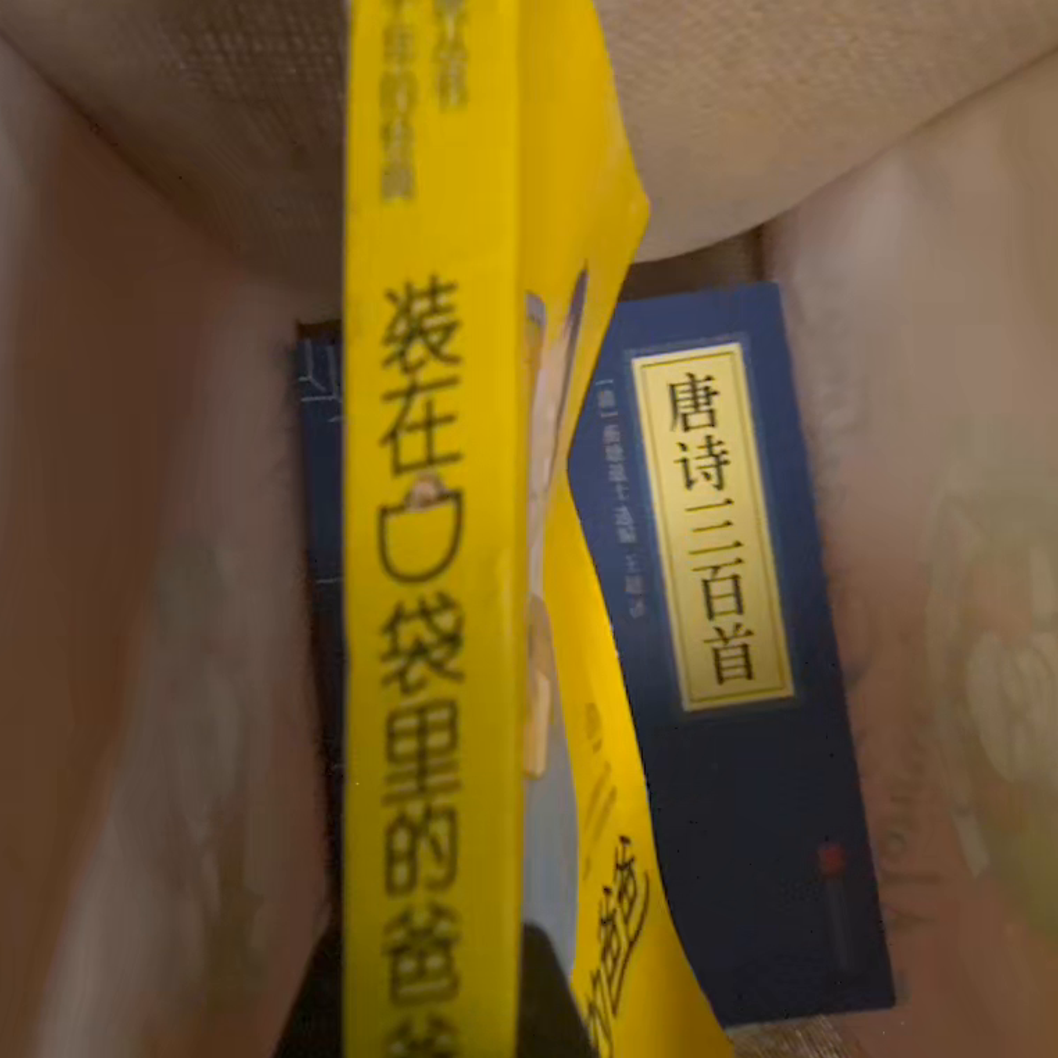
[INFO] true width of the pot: Not in frame.
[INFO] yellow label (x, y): (722, 624)
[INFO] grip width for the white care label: No white care label in view.
